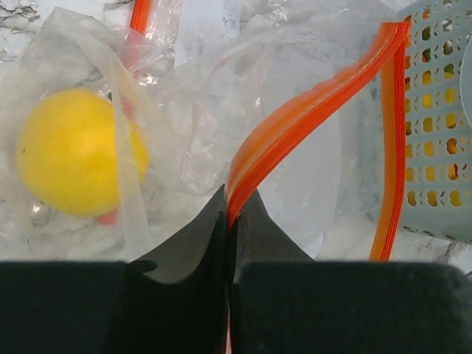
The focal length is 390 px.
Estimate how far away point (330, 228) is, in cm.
40.5
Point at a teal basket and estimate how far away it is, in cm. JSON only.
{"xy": [459, 203], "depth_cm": 32.0}
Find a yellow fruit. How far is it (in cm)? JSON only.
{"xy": [65, 150], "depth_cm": 23.0}
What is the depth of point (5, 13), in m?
0.275
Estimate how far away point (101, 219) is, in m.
0.291
